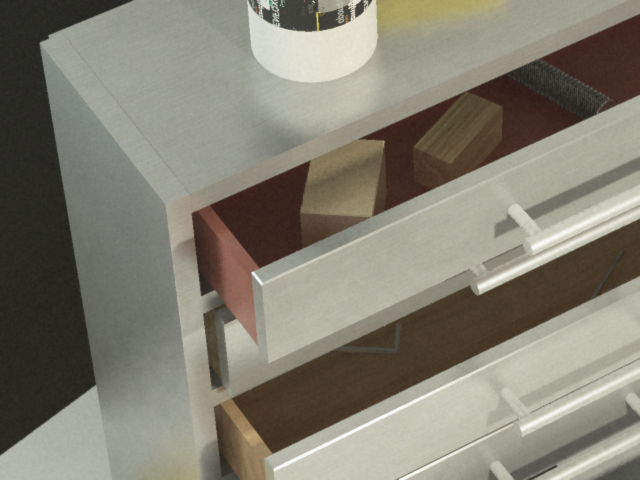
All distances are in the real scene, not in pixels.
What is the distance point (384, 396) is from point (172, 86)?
28.4cm

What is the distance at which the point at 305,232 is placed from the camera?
1.485 meters

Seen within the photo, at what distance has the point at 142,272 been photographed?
1.534 metres

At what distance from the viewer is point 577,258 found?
1.739 m

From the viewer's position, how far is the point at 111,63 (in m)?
1.515

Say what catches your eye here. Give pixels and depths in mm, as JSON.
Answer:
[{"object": "box", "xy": [343, 189], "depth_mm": 1484}, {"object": "hex key", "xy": [376, 350], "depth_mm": 1685}]

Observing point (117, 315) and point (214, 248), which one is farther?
point (117, 315)

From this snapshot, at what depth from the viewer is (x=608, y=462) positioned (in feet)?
6.023

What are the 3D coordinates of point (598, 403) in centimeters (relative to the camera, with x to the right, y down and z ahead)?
(18.7, 11.0, 170.7)

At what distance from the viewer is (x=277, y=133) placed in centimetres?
146.8

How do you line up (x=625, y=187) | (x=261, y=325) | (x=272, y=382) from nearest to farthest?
(x=261, y=325), (x=625, y=187), (x=272, y=382)

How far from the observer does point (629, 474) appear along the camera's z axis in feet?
5.995

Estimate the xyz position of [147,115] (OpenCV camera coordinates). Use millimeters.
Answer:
(-101, -73, 1483)

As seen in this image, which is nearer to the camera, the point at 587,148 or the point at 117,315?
the point at 587,148

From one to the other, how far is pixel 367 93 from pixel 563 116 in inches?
6.28

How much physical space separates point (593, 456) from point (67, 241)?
0.515 meters

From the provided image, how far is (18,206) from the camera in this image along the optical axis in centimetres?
193.2

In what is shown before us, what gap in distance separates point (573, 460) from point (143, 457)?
29.1 centimetres
